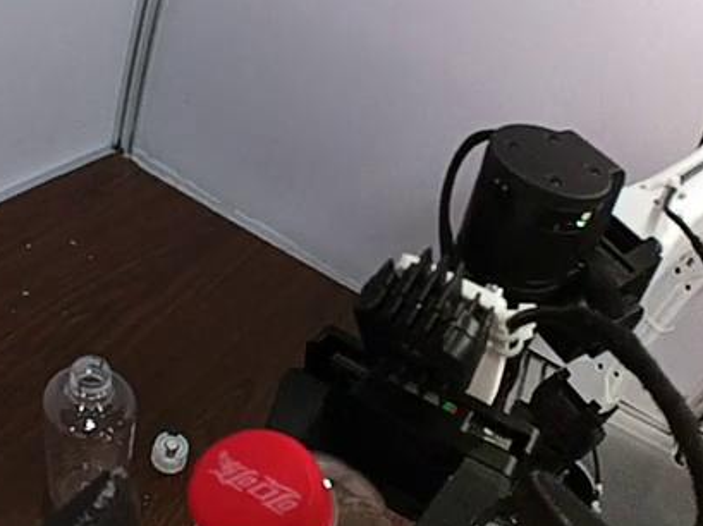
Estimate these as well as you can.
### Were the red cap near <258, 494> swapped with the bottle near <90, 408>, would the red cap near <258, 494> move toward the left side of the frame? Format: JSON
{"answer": "yes"}

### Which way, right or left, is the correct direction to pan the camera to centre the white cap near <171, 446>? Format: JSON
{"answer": "left"}

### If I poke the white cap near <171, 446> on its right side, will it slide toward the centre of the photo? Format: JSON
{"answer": "no"}

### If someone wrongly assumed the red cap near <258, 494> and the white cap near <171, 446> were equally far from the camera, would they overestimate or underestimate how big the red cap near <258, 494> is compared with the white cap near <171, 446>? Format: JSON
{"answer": "overestimate"}

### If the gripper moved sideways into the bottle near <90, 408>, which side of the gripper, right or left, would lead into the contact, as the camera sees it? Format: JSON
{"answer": "left"}

